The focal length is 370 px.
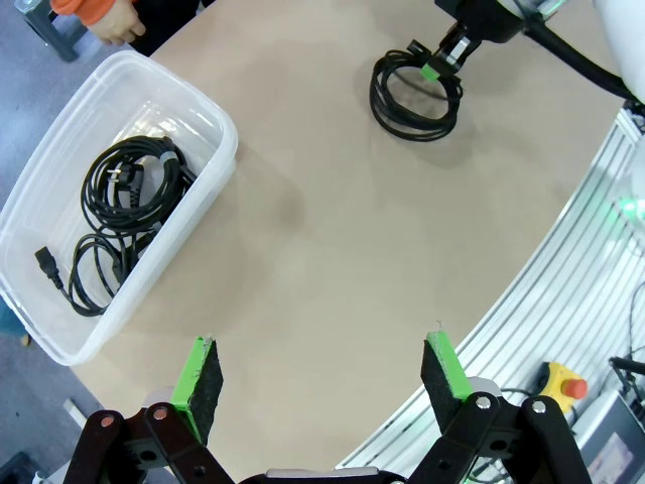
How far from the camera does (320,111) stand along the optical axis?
45.4 centimetres

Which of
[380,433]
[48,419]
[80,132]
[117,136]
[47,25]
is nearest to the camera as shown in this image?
[80,132]

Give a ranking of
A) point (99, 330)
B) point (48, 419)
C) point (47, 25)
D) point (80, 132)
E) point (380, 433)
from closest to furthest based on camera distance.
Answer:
point (99, 330), point (80, 132), point (380, 433), point (47, 25), point (48, 419)

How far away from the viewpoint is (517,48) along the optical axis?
0.466 m

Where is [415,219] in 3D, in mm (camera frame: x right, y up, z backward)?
(119, 37, -449)

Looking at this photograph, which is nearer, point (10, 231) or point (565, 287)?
point (10, 231)

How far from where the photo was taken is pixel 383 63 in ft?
1.430

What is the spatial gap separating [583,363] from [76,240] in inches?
36.64

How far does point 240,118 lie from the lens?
1.484ft

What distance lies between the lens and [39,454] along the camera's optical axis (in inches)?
48.92

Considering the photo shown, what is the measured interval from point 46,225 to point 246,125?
31.2 centimetres

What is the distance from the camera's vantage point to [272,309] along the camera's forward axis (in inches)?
17.36

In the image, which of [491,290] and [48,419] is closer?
[491,290]

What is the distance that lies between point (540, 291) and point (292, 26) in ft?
2.033

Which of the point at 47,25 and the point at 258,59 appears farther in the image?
the point at 47,25

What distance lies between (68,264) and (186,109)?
0.884ft

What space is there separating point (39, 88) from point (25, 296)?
1.688 meters

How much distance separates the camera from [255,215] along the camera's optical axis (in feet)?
1.464

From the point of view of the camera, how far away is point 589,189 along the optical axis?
608 millimetres

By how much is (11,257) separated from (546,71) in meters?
0.840

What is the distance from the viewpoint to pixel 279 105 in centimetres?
45.4

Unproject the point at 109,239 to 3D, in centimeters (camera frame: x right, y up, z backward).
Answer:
(-26.8, 1.1, -40.9)

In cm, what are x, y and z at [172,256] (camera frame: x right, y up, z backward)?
(-18.9, -1.0, -43.9)
